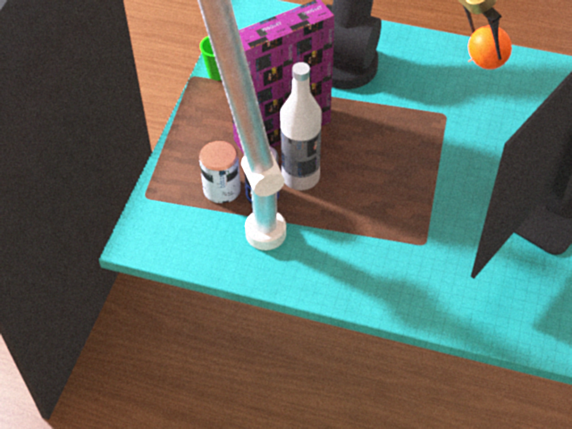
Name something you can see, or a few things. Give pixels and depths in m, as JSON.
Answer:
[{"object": "can", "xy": [220, 172], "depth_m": 1.838}]

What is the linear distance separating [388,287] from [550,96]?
49.2 cm

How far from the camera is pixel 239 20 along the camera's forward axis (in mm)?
2240

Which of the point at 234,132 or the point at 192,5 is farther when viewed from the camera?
the point at 192,5

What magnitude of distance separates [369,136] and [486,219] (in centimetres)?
49.3

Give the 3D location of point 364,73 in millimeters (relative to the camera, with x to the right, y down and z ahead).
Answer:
(168, -302, 2083)

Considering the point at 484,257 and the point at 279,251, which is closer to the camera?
the point at 484,257

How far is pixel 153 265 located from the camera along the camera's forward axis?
6.018 ft

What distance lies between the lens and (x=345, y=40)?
6.624 ft

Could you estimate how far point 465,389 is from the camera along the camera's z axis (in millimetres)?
2631

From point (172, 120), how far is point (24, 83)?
0.32m

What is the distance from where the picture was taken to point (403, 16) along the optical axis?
3.52 meters

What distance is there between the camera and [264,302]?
1.79 meters

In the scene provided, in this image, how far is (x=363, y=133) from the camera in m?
2.03

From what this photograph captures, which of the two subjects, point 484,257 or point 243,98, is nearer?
point 243,98

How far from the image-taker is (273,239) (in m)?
1.83

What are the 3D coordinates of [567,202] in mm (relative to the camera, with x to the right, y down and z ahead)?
(552, -24, 1900)

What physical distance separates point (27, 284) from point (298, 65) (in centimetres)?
93.4
